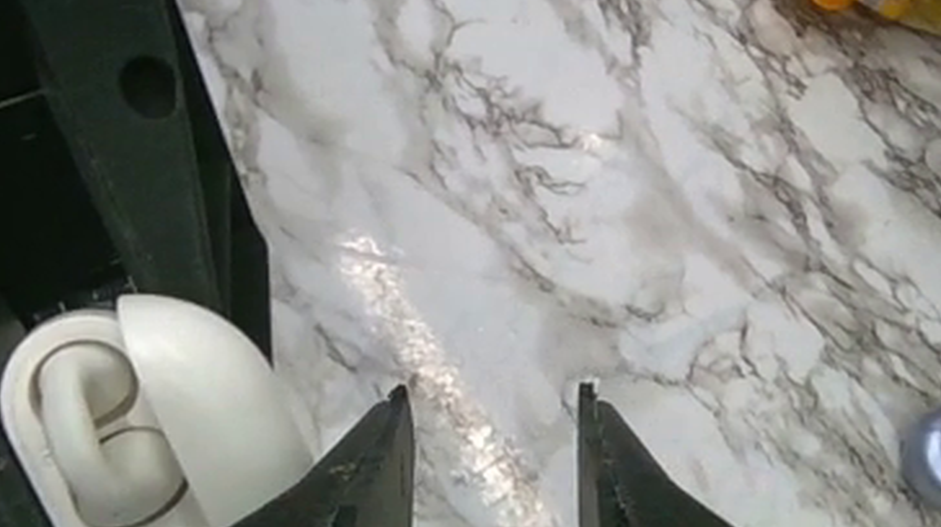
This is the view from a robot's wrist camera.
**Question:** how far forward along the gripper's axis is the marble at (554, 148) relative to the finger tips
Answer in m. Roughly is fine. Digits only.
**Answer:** 0.31

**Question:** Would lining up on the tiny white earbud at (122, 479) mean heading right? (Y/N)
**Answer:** N.

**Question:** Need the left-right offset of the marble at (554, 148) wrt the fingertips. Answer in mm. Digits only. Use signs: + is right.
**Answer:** +19

